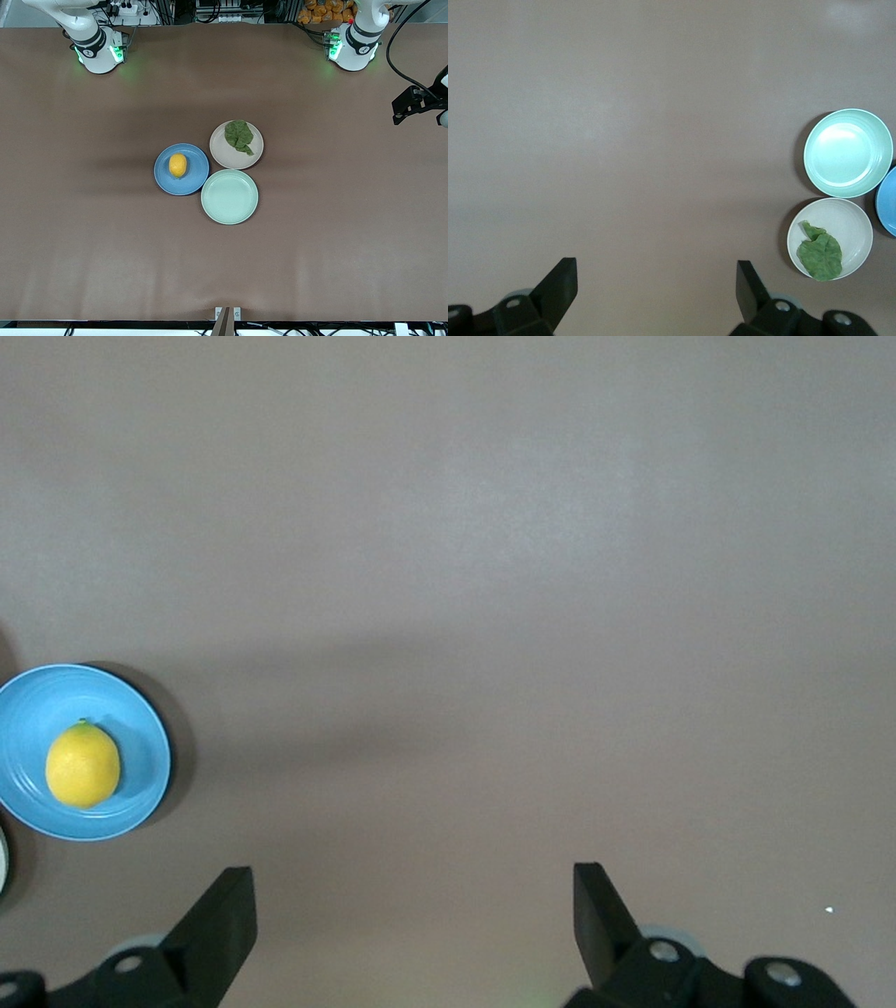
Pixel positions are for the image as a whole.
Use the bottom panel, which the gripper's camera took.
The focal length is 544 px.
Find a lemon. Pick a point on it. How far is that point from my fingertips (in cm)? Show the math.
Where the fingertips would meet: pixel (415, 871), depth ≈ 16.4 cm
Lemon: pixel (81, 765), depth ≈ 54.0 cm
Forward = object depth − fingertip depth = 54.0 − 16.4 = 37.6 cm
Right of the fingertips ≈ -36.1 cm
Down from the fingertips ≈ 3.2 cm
Straight-line distance = √(forward² + right² + down²) = √(37.6² + (-36.1)² + 3.2²) = 52.2 cm
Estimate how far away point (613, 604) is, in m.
0.587
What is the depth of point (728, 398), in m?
0.552
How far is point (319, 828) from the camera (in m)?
0.623
